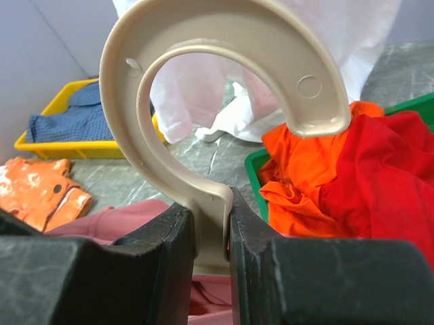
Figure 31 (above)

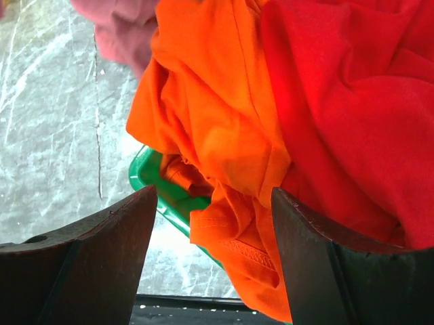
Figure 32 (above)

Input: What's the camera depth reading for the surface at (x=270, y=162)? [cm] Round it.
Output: 17 centimetres, roughly.
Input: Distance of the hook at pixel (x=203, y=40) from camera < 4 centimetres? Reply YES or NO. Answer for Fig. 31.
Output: NO
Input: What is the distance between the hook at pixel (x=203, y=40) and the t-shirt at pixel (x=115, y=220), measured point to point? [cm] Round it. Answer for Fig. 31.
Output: 28 centimetres
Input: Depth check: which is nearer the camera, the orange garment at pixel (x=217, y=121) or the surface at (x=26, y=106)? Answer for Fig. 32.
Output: It looks like the orange garment at pixel (x=217, y=121) is nearer.
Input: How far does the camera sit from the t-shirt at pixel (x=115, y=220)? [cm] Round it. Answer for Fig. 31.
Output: About 31 centimetres.
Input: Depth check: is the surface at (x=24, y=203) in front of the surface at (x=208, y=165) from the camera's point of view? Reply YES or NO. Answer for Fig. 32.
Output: NO
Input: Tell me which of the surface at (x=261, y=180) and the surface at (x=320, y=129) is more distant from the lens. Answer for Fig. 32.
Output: The surface at (x=261, y=180), it's more distant.
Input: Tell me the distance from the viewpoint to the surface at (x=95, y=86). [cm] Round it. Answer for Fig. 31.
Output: I'd say 70 centimetres.
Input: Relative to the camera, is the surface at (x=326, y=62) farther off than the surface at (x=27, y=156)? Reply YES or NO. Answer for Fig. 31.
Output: NO
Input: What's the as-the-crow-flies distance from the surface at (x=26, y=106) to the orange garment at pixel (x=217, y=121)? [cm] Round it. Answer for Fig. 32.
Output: I'd say 30 centimetres.
